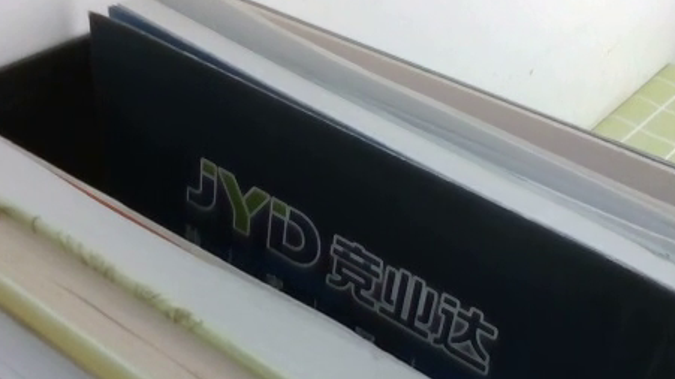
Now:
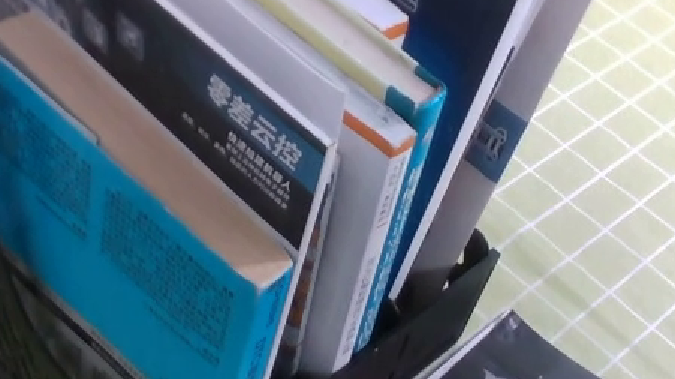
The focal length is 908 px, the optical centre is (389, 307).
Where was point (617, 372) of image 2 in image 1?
out of view
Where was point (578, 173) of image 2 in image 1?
out of view
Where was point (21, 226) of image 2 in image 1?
out of view
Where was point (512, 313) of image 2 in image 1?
out of view
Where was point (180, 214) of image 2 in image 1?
out of view
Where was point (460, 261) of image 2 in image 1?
out of view
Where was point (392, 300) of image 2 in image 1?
out of view
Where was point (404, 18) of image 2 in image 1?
out of view
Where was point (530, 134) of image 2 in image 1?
out of view
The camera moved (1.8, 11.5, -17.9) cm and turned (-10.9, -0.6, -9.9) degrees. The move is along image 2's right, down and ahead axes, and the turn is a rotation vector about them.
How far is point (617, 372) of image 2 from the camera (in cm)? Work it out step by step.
Same point in image 1: out of view, so can't triangulate
Depth ≈ 64.0 cm
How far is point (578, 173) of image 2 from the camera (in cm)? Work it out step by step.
Same point in image 1: out of view, so can't triangulate
Depth ≈ 74.8 cm
